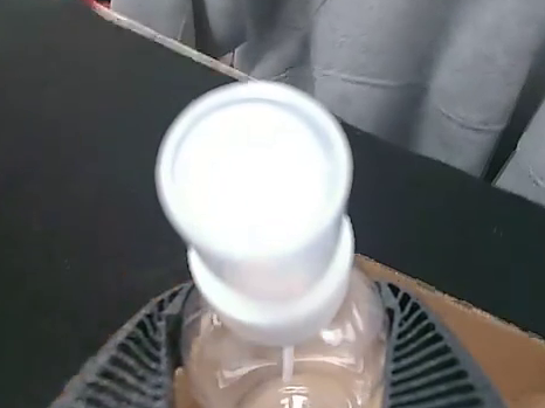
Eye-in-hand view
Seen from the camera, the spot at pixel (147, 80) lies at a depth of forty-seven centimetres.
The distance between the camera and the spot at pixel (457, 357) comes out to ten centimetres.
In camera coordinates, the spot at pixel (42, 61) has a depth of forty-nine centimetres.
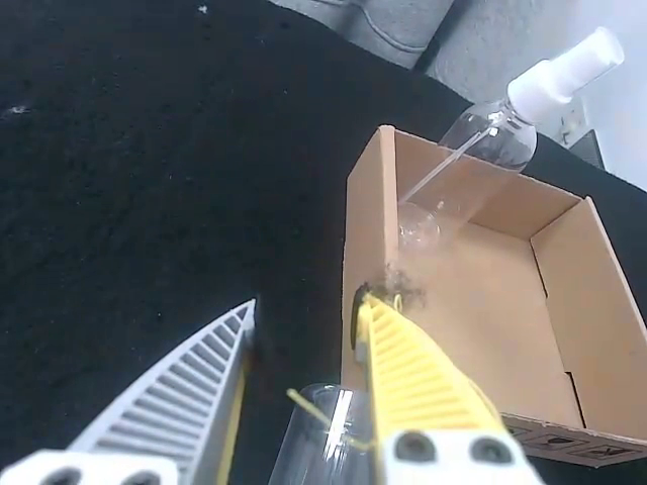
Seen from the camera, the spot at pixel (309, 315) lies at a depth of twenty-three centimetres.
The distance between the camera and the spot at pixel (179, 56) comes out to thirty-one centimetres.
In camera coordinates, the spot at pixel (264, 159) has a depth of twenty-nine centimetres.
